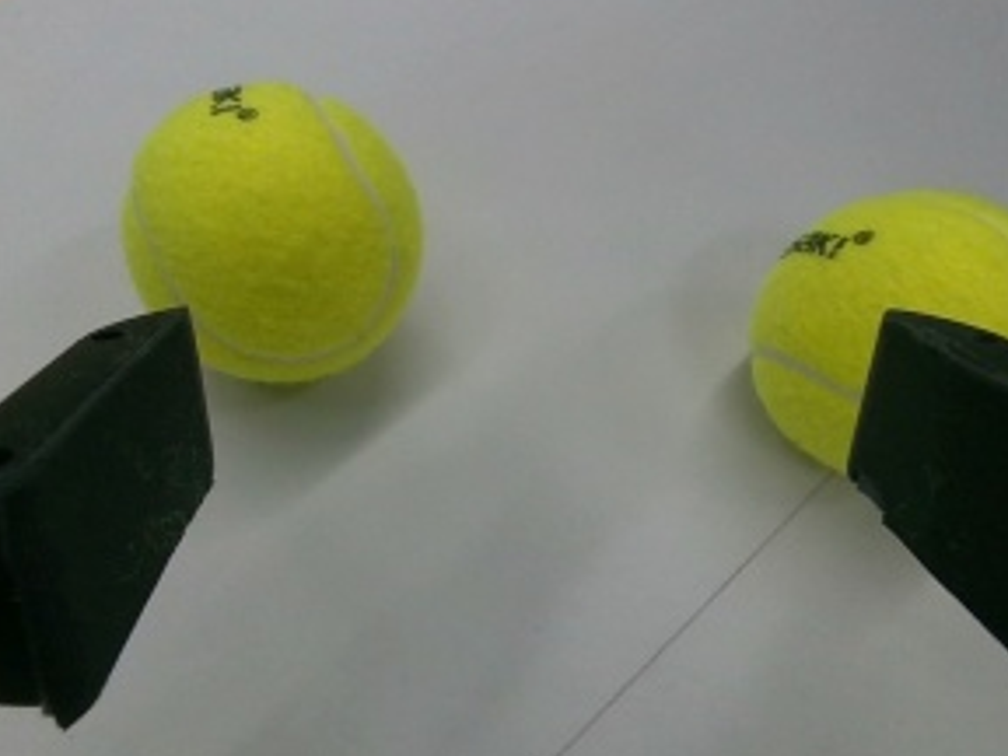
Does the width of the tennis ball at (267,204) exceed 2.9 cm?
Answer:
yes
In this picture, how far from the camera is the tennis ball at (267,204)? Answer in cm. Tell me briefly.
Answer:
About 14.3 cm from the camera.
